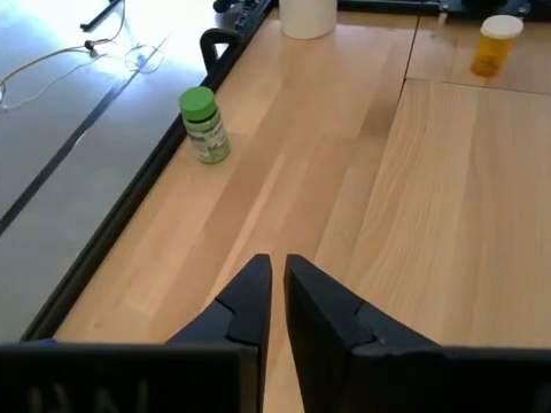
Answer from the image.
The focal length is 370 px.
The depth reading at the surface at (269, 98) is 0.581 meters.
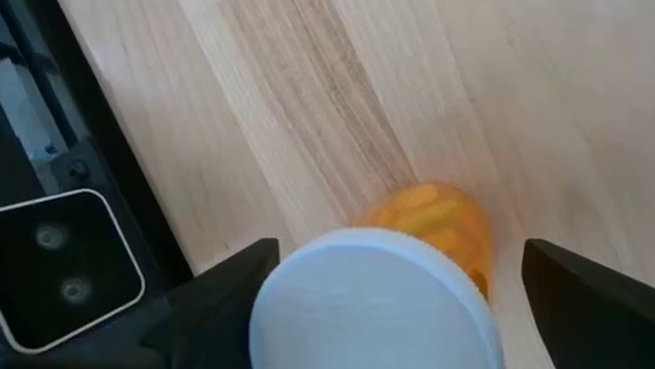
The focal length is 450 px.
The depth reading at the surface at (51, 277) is 0.145 meters.
